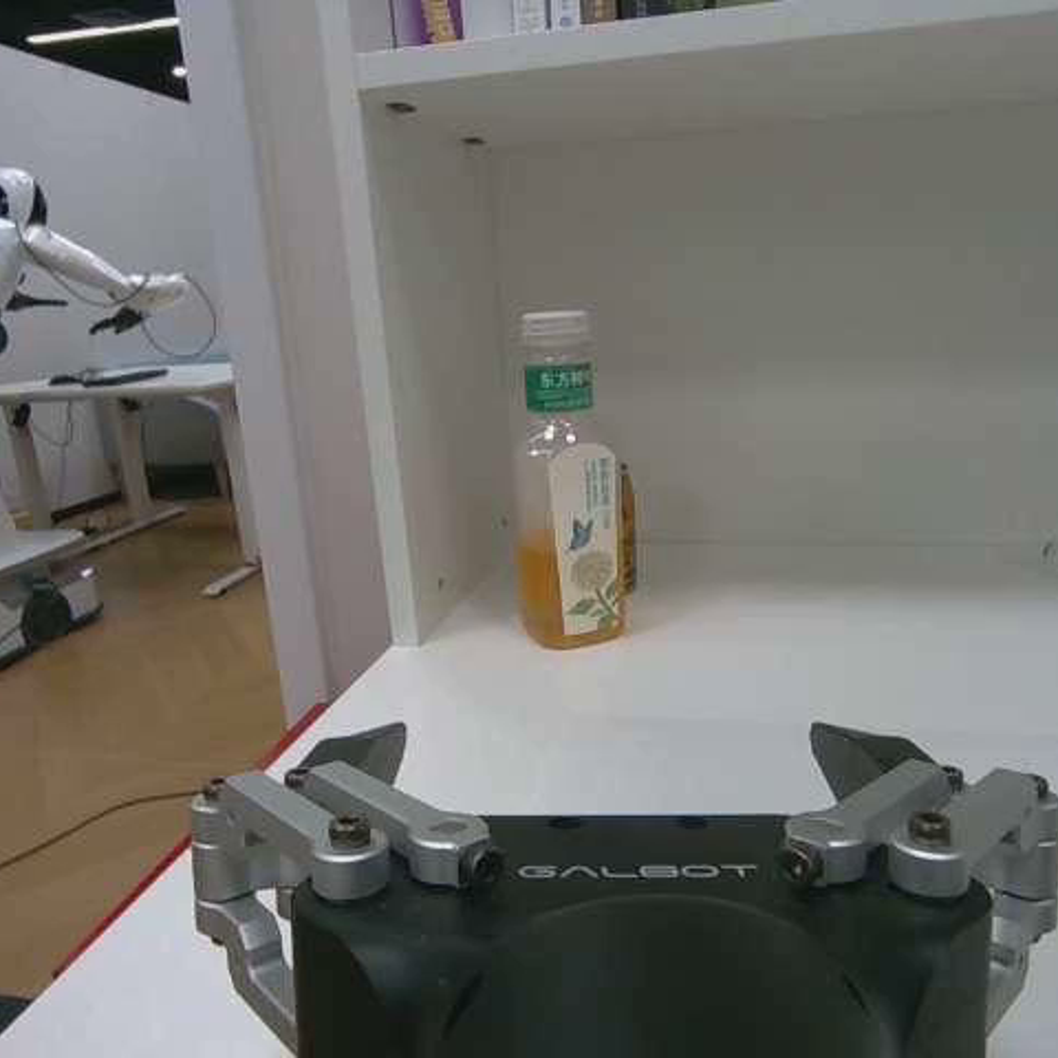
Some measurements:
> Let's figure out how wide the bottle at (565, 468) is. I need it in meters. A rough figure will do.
0.06 meters.
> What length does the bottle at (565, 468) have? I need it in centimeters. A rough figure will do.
20 centimeters.
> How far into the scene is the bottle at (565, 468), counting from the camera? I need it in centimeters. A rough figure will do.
51 centimeters.
